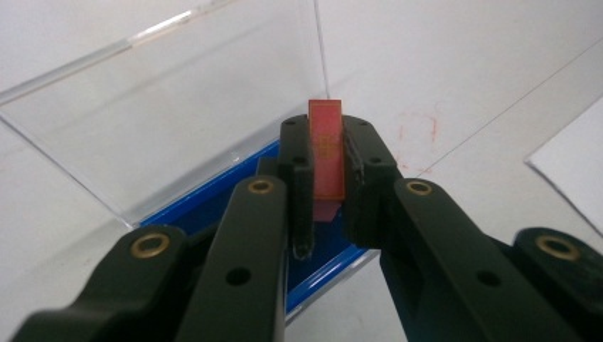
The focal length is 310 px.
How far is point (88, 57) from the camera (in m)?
0.223
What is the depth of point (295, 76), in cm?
22.5
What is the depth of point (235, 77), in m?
0.222
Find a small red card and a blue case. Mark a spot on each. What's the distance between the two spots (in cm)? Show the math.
Small red card: at (326, 150), depth ≈ 10.8 cm
Blue case: at (214, 204), depth ≈ 17.2 cm
Offset across the image ≈ 6.3 cm
Depth offset = 17.2 − 10.8 = 6.4 cm
Distance = √(offset across the image² + depth offset²) = √(6.3² + 6.4²) = 9.0 cm
